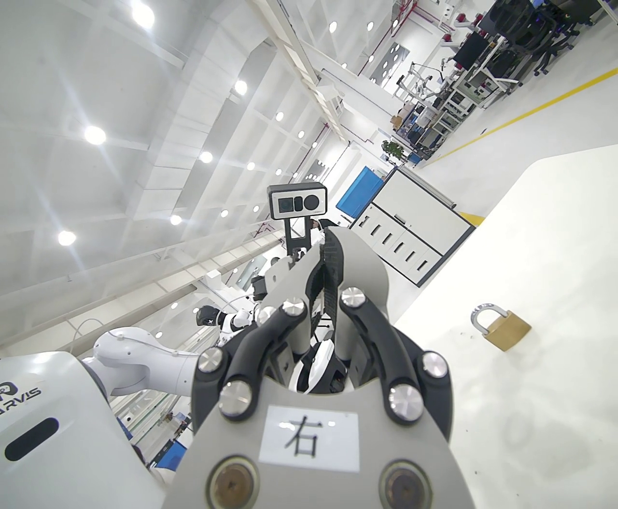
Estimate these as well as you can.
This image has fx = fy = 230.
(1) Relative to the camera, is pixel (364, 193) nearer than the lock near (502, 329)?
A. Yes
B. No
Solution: B.
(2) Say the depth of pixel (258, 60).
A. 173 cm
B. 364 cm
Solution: B.
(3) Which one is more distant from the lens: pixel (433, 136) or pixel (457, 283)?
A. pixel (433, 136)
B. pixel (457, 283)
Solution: A.
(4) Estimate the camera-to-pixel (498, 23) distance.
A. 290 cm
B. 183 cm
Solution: A.
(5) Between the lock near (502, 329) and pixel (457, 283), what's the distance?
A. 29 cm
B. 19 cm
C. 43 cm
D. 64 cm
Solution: B.
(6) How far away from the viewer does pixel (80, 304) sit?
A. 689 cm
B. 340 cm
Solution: B.
